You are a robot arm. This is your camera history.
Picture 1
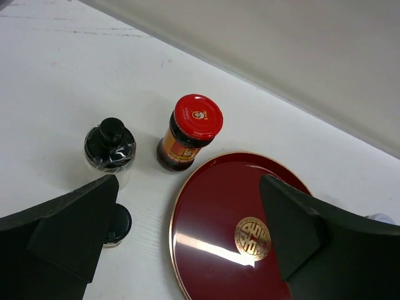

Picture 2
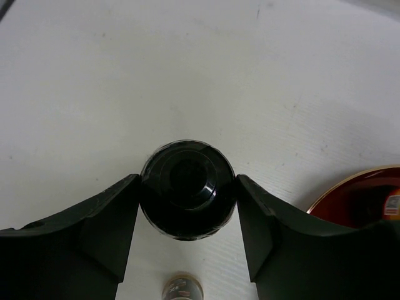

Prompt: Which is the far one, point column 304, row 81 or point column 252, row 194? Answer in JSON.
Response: {"estimate": "point column 304, row 81"}

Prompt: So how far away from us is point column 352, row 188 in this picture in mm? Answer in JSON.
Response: {"estimate_mm": 259}

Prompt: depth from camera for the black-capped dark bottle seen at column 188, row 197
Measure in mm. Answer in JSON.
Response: {"estimate_mm": 126}

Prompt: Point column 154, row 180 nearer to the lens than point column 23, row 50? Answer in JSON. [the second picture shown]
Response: {"estimate": true}

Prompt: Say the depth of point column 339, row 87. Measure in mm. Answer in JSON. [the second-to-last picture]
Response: {"estimate_mm": 560}

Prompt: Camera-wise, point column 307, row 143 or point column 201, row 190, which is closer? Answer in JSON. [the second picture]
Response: {"estimate": "point column 201, row 190"}

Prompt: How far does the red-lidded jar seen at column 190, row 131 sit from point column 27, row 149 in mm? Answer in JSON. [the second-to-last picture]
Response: {"estimate_mm": 244}

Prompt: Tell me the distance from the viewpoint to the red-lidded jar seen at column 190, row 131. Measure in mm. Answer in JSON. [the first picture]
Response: {"estimate_mm": 300}

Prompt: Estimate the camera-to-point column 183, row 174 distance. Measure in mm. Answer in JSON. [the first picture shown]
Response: {"estimate_mm": 419}

